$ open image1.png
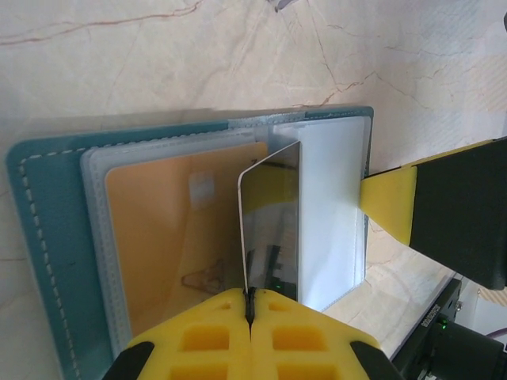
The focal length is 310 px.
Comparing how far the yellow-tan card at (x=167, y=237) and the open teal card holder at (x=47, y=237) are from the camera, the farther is the yellow-tan card.
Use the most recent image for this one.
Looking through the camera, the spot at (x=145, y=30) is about 8.0 cm away.
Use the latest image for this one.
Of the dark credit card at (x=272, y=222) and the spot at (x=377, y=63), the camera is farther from the spot at (x=377, y=63).
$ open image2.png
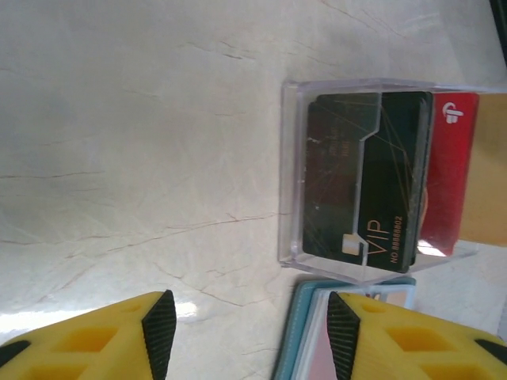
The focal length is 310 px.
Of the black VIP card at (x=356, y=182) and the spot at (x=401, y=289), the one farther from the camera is the spot at (x=401, y=289).
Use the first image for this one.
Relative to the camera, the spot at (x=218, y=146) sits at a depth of 10.2 cm.
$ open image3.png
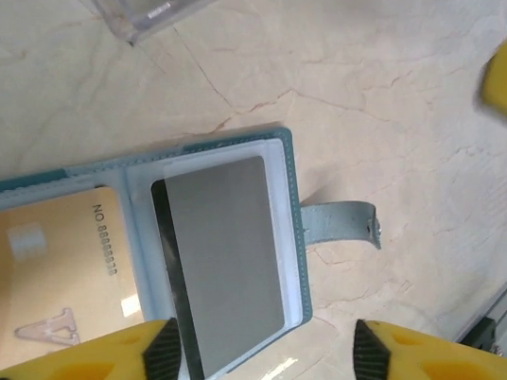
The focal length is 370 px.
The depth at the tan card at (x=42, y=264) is 11.3 cm.
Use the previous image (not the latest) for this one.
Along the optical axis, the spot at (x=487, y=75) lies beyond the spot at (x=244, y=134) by 16.0 cm.
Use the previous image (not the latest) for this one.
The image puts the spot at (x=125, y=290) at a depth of 13.5 cm.
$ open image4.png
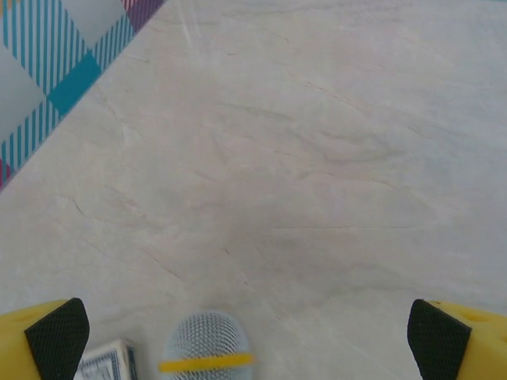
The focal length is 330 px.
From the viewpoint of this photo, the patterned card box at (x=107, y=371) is 18.9 cm away.
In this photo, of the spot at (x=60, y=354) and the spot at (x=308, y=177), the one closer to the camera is the spot at (x=60, y=354).
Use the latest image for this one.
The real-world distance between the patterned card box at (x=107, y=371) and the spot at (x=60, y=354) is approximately 13.4 cm.
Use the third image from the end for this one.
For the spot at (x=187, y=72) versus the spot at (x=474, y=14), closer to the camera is the spot at (x=187, y=72).
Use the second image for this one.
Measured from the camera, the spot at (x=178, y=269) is 14.8 cm away.
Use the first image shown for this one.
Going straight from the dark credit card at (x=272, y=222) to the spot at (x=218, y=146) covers 3.7 cm.
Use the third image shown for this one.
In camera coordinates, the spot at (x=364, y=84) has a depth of 22.0 cm.
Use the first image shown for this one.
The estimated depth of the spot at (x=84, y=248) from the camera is 7.9 cm.
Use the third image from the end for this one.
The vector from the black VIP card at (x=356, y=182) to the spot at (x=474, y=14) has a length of 24.3 cm.
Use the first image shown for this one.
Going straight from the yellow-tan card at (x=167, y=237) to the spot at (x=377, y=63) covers 14.4 cm.
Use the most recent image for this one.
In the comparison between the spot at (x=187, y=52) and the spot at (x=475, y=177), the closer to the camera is the spot at (x=475, y=177).
